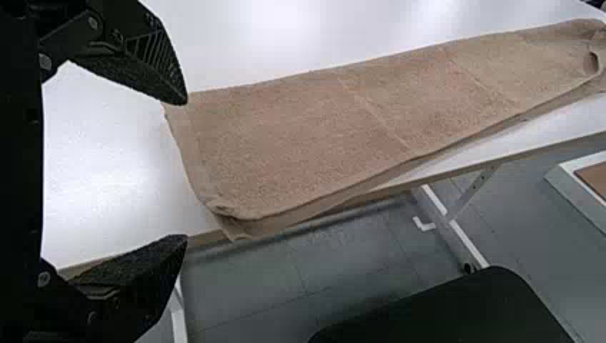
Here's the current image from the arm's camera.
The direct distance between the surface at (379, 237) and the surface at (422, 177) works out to 90.8 centimeters.
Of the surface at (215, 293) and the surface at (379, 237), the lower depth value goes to the surface at (215, 293).
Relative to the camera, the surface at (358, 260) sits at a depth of 108.6 centimeters.
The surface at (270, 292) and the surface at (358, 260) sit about 32.1 centimeters from each other.
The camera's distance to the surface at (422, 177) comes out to 29.9 centimeters.
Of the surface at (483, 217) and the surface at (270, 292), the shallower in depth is the surface at (270, 292).
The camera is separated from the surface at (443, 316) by 64.1 centimeters.
